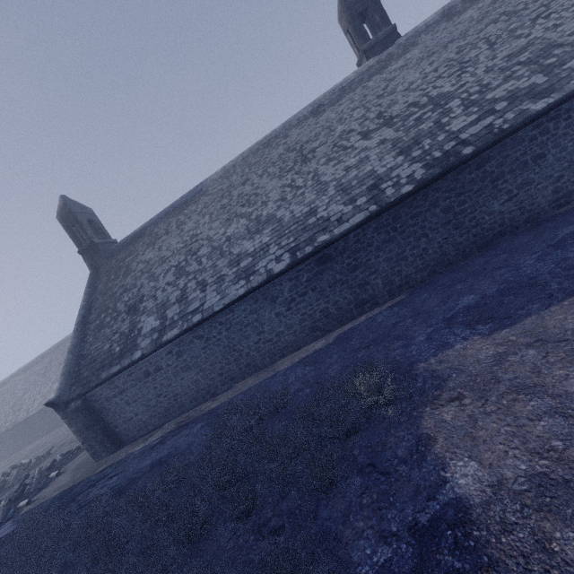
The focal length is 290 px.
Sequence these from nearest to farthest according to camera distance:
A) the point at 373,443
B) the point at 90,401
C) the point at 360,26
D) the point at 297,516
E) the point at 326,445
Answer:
the point at 297,516 < the point at 373,443 < the point at 326,445 < the point at 90,401 < the point at 360,26

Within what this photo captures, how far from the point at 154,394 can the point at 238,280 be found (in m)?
5.91

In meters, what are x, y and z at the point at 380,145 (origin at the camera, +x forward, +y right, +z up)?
(10.67, 3.49, 5.25)

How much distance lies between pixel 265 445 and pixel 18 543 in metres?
8.26

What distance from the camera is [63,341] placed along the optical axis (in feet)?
124

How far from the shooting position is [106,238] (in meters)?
17.9

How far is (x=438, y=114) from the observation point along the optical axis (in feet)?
33.2

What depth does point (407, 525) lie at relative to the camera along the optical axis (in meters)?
3.26

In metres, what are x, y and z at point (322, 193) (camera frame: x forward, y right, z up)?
(10.89, 1.34, 3.56)

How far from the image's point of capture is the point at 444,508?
3.20m

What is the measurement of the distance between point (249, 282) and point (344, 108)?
31.3ft

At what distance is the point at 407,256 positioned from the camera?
956 centimetres

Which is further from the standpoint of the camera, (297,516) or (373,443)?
(373,443)

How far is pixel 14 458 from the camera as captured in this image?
29.9 meters

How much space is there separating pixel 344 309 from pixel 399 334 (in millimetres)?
2905

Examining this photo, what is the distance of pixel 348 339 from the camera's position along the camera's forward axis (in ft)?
29.3

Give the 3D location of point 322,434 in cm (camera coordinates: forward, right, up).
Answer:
(508, 63, -261)

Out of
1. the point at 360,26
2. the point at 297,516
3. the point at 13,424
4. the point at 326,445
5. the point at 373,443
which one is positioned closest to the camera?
the point at 297,516

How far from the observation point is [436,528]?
307 centimetres

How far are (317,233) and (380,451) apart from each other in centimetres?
710

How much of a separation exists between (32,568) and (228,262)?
30.9 ft

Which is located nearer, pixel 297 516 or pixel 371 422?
pixel 297 516

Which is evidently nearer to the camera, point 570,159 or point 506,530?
point 506,530
